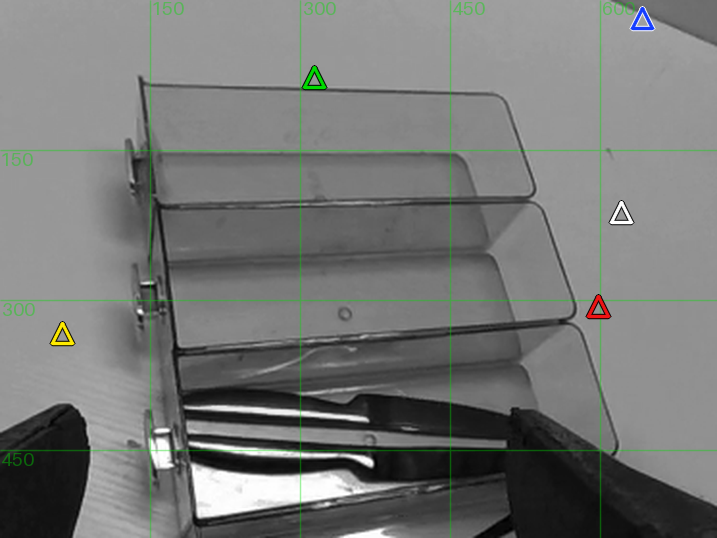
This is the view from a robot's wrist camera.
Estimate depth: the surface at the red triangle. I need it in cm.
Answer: 51.3 centimetres
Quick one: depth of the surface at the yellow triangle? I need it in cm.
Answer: 39.6 centimetres
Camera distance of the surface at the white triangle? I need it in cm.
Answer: 56.0 centimetres
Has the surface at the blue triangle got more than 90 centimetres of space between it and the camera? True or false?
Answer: false
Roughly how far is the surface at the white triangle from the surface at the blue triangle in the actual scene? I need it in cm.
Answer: 21.1 centimetres
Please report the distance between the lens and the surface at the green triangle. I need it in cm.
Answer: 53.3 centimetres
